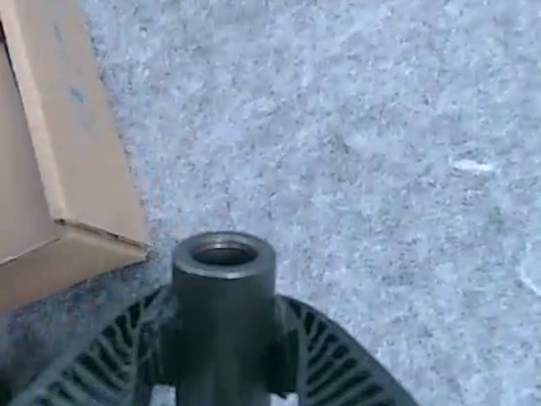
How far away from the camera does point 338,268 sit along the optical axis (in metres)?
0.187

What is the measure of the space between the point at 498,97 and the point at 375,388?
11.9 centimetres

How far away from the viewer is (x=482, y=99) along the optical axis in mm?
187

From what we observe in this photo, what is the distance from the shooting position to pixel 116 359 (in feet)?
0.335

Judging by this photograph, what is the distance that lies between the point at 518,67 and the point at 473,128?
2.3 cm

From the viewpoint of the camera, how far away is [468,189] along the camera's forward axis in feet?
0.601

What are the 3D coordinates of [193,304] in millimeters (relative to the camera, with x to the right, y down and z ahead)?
(-14, 18, 111)

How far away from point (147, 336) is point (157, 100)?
118mm

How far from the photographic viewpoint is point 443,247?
7.15 inches

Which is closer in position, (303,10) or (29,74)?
(29,74)

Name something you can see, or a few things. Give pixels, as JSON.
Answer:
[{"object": "upright dark sleeve", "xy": [222, 272]}]

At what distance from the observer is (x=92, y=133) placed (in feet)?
0.613

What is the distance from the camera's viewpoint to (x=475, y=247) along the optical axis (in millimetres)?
180

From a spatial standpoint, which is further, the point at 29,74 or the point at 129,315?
the point at 29,74

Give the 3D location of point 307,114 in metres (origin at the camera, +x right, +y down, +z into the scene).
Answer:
(0.012, -0.028, 0.198)

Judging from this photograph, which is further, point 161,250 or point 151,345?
point 161,250

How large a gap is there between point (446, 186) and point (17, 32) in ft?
0.419

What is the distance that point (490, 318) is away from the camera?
6.91 inches
